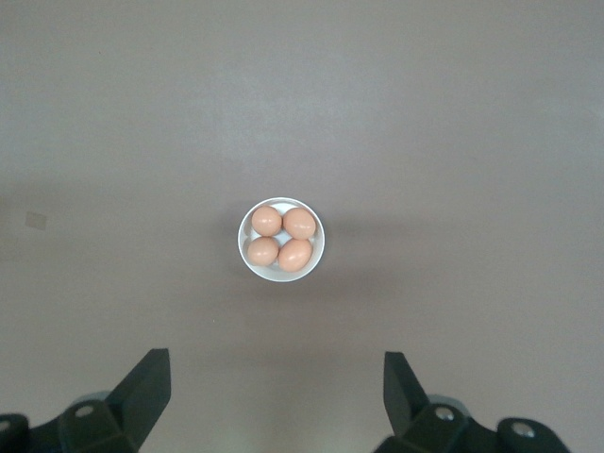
**In this picture, the top egg located at 265,217 is left of the gripper or right?**
left

**The top egg located at 265,217 - up or down from the gripper's centerline in the wrist image?**
up

**Distance from the jaw tips to the bowl located at 271,273 along the approach axis? Answer in cm. Leave out the unit.**
35.3

**Do we move right or left to line up with the bowl located at 271,273?**
left

